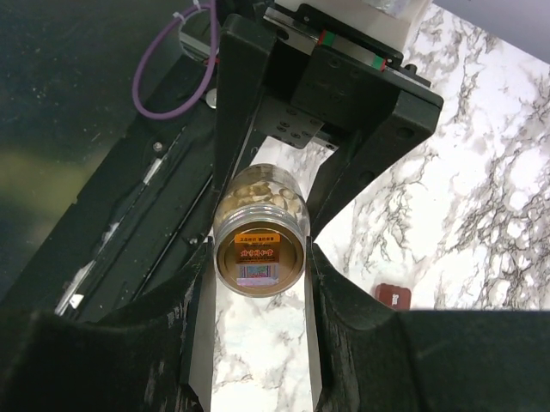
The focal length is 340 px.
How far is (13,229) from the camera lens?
38.9 centimetres

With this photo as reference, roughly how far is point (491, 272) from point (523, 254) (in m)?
0.06

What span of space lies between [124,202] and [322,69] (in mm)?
339

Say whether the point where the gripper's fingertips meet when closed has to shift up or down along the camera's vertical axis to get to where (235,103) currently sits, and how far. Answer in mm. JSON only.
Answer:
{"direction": "up", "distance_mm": 69}

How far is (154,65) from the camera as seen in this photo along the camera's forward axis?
45.8cm

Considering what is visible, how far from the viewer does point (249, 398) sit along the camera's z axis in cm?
37.5

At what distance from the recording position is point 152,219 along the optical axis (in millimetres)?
412

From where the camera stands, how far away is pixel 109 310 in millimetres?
384

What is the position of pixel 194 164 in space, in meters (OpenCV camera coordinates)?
(-0.106, -0.056, 0.434)

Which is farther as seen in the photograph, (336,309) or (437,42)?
(437,42)

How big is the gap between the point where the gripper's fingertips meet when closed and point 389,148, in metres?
0.07

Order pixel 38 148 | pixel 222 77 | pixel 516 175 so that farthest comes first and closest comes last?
pixel 516 175 > pixel 38 148 > pixel 222 77

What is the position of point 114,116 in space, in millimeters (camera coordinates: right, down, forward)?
(-211, -119, 435)

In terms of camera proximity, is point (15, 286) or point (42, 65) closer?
point (15, 286)

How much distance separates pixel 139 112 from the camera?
437 mm

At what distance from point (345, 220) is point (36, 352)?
417 millimetres

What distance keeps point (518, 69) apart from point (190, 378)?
0.65m

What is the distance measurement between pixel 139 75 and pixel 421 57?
0.41 metres

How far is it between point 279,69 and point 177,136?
0.30 meters

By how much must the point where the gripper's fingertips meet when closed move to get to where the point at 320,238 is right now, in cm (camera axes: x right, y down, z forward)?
(6.0, 1.9, 27.9)

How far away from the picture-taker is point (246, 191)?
165 millimetres

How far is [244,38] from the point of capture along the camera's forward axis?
0.428ft

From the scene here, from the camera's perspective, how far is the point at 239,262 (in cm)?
14.1

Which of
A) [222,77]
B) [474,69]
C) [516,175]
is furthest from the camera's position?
[474,69]

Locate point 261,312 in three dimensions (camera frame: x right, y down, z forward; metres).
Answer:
(-0.019, 0.124, 0.399)

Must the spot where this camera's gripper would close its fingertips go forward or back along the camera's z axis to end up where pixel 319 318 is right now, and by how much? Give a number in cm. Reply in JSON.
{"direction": "back", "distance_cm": 6.5}

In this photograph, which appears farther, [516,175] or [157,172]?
[516,175]
